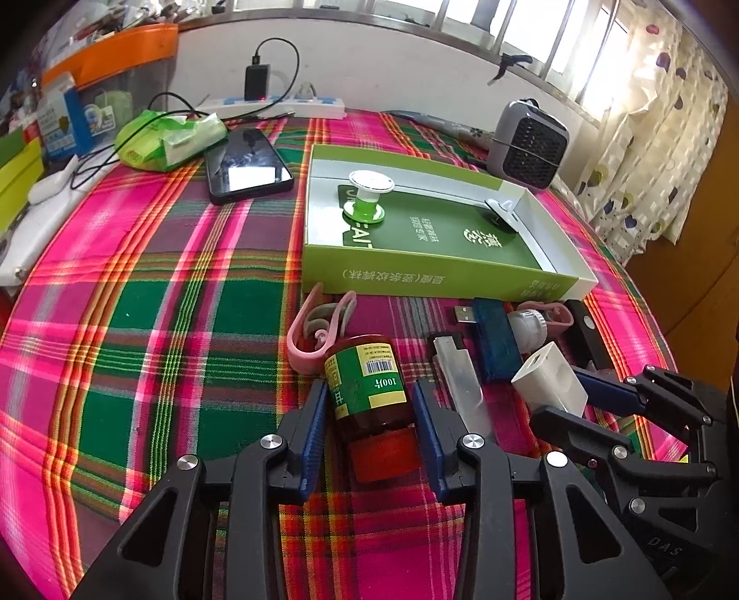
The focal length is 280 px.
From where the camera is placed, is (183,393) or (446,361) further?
(446,361)

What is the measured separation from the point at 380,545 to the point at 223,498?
2.71 inches

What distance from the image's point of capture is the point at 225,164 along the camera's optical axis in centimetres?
22.0

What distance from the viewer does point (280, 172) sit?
223mm

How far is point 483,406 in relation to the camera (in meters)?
0.13

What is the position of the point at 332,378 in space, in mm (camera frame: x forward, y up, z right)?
(112, -26, -15)

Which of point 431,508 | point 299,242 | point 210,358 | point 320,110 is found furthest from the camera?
point 320,110

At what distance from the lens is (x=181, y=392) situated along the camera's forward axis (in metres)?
0.11

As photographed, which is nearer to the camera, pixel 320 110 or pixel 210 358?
pixel 210 358

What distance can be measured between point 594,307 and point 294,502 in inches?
11.95

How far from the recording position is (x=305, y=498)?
0.217ft

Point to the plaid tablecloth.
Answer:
(152, 333)

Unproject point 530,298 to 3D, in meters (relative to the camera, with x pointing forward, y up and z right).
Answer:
(0.191, 0.012, 0.123)

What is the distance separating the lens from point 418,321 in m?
0.16

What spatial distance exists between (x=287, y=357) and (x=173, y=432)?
0.07m

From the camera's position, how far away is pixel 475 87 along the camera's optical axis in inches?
16.96

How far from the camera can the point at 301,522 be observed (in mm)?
90

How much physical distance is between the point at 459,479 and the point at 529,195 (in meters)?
0.31

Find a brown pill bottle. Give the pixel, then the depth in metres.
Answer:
(370, 393), 0.103 metres
